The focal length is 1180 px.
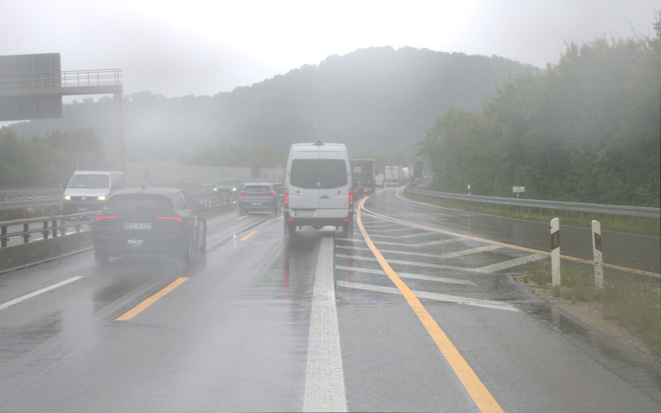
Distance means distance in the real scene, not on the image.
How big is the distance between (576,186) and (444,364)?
48354 mm

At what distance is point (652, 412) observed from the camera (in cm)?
795

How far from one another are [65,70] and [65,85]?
152 cm

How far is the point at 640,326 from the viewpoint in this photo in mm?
12623

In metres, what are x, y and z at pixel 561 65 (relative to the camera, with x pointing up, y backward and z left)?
(6.68, -58.08, -11.48)

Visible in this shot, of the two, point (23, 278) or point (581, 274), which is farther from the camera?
point (23, 278)

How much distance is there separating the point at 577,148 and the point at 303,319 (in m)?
28.0

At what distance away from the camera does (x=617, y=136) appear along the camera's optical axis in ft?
168

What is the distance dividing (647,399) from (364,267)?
23695mm

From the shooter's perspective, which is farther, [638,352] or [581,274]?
[581,274]

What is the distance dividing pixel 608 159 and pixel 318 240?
77.1 ft

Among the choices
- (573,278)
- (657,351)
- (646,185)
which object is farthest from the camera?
(646,185)

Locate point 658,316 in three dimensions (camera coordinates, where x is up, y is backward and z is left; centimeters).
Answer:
(-121, -1261, -352)

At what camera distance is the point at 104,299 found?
2073cm

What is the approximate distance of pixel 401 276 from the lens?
19289mm

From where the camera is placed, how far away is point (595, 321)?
1339 cm

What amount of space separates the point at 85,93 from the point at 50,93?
226 cm

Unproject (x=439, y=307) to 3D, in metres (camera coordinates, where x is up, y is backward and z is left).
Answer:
(-1.29, -14.45, -1.37)

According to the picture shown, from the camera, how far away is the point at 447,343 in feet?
37.3

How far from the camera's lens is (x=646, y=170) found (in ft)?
152

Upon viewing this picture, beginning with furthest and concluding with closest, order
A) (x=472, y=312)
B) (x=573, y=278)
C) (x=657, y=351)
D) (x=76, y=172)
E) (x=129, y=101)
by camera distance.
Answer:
(x=129, y=101), (x=76, y=172), (x=573, y=278), (x=472, y=312), (x=657, y=351)

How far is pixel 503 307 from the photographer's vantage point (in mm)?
14530

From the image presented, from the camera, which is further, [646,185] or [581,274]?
[646,185]
